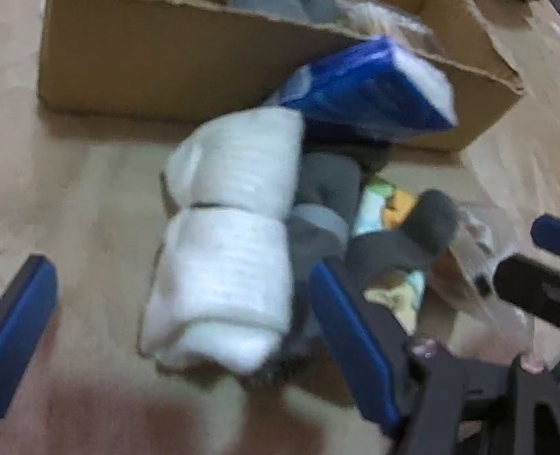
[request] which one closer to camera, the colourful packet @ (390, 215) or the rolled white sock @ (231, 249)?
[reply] the rolled white sock
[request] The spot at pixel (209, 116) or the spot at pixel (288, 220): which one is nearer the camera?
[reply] the spot at pixel (288, 220)
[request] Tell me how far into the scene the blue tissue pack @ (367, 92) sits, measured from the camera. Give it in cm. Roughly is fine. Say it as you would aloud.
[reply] thirteen centimetres
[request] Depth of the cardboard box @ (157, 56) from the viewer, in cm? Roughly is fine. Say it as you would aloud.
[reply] thirteen centimetres
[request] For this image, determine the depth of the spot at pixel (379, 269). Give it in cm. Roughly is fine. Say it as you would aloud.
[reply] fifteen centimetres
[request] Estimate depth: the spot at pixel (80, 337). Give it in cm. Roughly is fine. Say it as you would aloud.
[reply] thirteen centimetres
